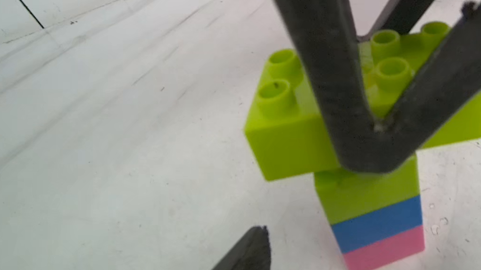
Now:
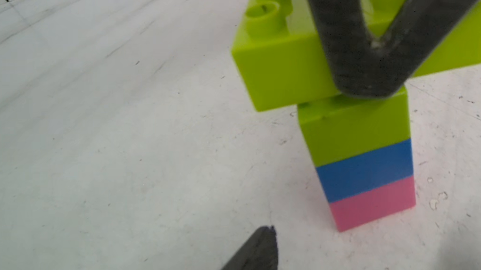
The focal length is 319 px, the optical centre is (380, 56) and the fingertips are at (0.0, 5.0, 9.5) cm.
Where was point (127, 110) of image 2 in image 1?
[155, 136]
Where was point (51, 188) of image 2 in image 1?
[88, 209]
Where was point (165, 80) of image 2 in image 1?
[188, 106]
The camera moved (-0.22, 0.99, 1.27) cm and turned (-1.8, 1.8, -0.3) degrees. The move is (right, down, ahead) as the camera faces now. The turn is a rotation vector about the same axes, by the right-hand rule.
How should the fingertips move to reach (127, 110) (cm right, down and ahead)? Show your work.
In image 1: (155, 136)
Lens distortion: small, but non-square pixels can throw off triangulation
Depth ≈ 17.5 cm
Right of the camera ≈ -14.0 cm
Down from the camera ≈ 2.8 cm
Offset = (right, down, depth) - fingertips = (-14.0, 2.8, 17.5) - (0.0, 5.0, 9.5) = (-14.0, -2.2, 8.0) cm
Would the fingertips close on that exact spot? no
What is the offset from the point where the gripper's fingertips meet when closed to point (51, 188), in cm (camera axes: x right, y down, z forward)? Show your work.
In image 1: (88, 209)
Lens distortion: small
With the camera's turn undone = (88, 209) rotated by (1.8, -1.8, 0.3) degrees = (73, 200)
Shift in x = 73 - 51 = 22 px
Pixels from centre = 73 - 380 = -307 px
Depth = (focal length * move right - pixels from centre * move ahead) / shift = (319 * (-0.22) - (-307) * 1.27) / 22 = (-70.18 - (-389.89)) / 22 = 319.71 / 22 = 14.5 cm
Right of the camera ≈ -15.1 cm
Down from the camera ≈ 5.7 cm
Offset = (right, down, depth) - fingertips = (-15.1, 5.7, 14.5) - (0.0, 5.0, 9.5) = (-15.1, 0.7, 5.0) cm
Would the fingertips close on that exact spot? no
